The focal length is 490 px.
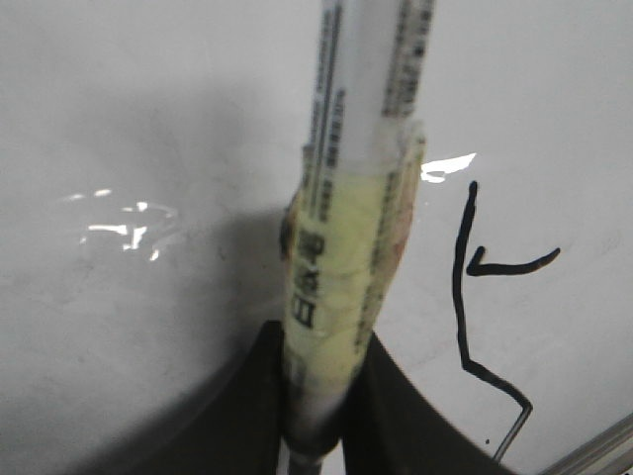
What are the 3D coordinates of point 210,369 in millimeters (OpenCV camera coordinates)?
(-24, 34, 111)

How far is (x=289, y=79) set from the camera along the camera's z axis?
11.2 centimetres

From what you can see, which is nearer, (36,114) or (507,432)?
(36,114)

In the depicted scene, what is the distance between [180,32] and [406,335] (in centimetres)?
9.5

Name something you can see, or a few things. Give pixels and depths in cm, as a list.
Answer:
- tape-wrapped marker [346, 248]: 6.9 cm

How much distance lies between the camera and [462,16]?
132 millimetres

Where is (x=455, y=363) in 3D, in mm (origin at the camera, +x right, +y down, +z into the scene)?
(41, 43, 145)

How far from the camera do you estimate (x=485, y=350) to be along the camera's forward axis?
15.0cm

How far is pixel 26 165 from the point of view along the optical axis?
3.56 inches

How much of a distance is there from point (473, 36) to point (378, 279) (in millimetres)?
89

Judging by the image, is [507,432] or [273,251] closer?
[273,251]

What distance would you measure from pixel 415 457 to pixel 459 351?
0.283 feet

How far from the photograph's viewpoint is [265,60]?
0.356 ft

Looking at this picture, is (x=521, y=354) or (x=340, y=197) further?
(x=521, y=354)

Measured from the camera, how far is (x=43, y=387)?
0.096m

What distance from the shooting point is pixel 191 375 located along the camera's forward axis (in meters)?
0.109

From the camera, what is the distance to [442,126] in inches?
5.25

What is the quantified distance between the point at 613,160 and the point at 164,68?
5.93 inches
